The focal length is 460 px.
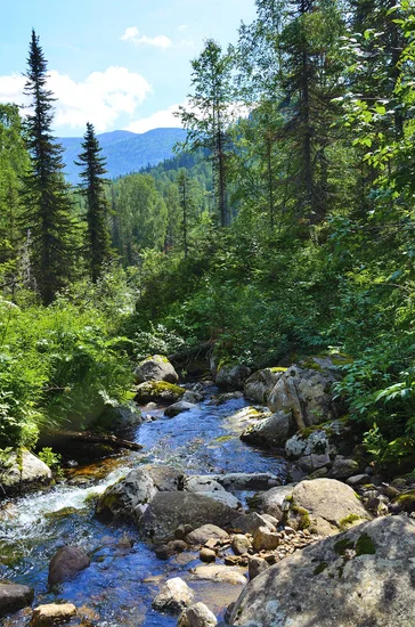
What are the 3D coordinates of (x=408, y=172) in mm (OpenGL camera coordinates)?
(1562, 1093, -3590)

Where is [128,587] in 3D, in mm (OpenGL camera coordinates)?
(-818, -2833, -4820)

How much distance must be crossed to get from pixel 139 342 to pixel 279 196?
13.6 metres

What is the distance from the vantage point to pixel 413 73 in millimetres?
4095

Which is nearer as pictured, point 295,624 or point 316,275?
point 295,624

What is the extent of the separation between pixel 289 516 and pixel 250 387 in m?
6.81

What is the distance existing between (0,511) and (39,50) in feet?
102

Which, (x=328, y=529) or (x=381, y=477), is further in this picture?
(x=381, y=477)

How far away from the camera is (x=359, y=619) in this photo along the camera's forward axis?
118 inches

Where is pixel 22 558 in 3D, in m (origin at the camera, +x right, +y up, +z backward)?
(-2.14, -2.83, -5.40)

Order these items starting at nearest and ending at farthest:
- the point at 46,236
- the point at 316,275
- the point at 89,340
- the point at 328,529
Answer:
the point at 328,529
the point at 89,340
the point at 316,275
the point at 46,236

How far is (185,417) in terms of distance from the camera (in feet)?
37.8

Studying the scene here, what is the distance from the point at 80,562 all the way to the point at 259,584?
2.52 meters

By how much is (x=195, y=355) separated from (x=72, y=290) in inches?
403

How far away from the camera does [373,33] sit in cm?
372

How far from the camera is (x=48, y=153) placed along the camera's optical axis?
94.1 ft

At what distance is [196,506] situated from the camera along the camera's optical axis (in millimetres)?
6111

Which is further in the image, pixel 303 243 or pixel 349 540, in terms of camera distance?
pixel 303 243

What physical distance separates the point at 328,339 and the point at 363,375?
17.2 feet

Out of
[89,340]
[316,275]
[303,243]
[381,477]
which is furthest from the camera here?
[303,243]

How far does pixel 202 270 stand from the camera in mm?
23663

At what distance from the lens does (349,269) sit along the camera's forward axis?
15089 mm

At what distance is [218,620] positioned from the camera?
4087 millimetres
